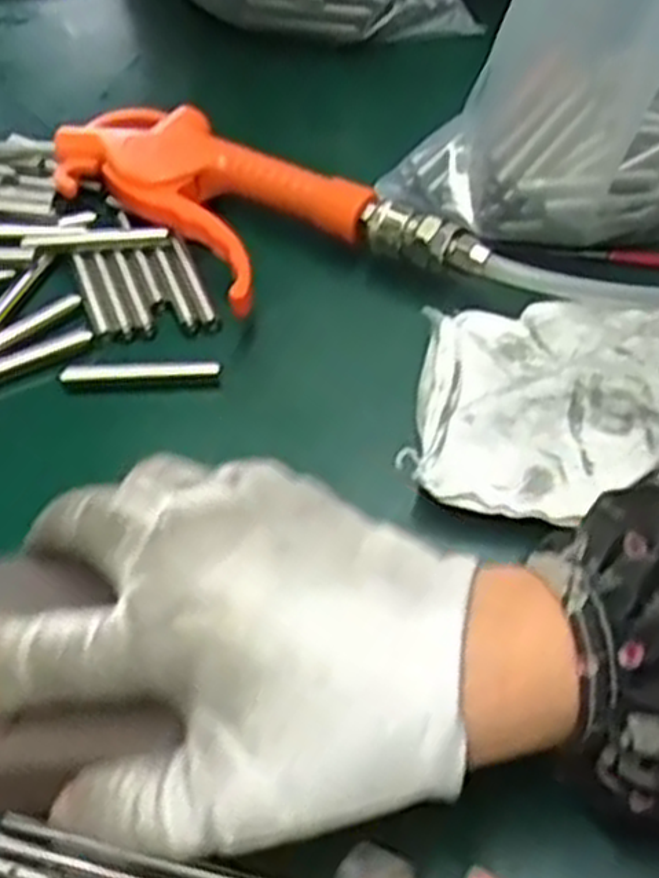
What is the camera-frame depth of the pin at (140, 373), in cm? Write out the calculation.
Edges: (59, 374), (221, 369)
Physical span parallel to the image plane ≈ 6.0 cm
Apparent span = √((221 - 59)² + (374 - 369)²) = 162 px
Focal length ≈ 1060 px
Distance = focal length × physical span / apparent span = 1060 × 6.0 / 162 = 39.3 cm
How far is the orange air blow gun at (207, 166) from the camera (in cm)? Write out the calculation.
Edges: (109, 113), (473, 275)
Physical span parallel to the image plane ≈ 16.1 cm
Apparent span = √((473 - 109)² + (275 - 113)²) = 398 px
Distance = focal length × physical span / apparent span = 1060 × 16.1 / 398 = 42.9 cm
